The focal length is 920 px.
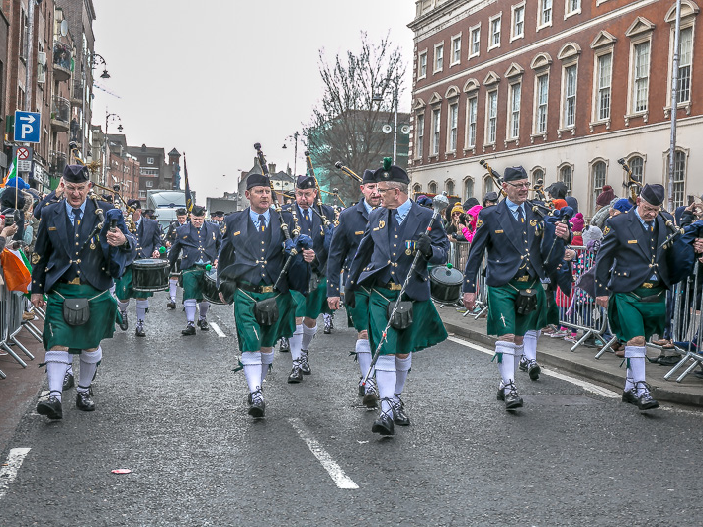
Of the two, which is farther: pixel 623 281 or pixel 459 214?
pixel 459 214

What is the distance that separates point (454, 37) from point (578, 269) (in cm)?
3456

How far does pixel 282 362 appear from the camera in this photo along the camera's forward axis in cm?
1084

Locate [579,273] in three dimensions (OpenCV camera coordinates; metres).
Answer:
(3.19, 0.14, 12.79)

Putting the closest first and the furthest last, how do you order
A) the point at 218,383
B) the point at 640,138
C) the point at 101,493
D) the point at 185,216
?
the point at 101,493 < the point at 218,383 < the point at 185,216 < the point at 640,138

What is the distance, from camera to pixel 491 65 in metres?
41.5

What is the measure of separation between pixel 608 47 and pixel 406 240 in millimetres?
27086

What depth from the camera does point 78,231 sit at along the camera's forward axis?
7632mm

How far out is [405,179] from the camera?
24.0 feet

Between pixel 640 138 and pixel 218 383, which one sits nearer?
pixel 218 383

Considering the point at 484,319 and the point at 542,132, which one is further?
the point at 542,132

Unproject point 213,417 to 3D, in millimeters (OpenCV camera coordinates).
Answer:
(-1140, 1271, 7568)

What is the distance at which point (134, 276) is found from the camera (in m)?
12.0

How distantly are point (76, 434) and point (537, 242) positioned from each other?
4.37m

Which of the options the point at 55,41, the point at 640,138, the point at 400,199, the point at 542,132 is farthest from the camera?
the point at 55,41

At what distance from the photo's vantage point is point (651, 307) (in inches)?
322

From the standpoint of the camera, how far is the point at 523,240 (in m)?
8.40

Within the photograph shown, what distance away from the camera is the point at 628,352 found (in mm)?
8121

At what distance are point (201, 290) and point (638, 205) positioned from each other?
785 cm

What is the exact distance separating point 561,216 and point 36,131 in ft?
44.8

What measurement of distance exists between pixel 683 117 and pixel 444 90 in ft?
67.1

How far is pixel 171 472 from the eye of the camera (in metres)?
5.81

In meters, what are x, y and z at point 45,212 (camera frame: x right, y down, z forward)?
(-2.54, -0.43, 7.65)
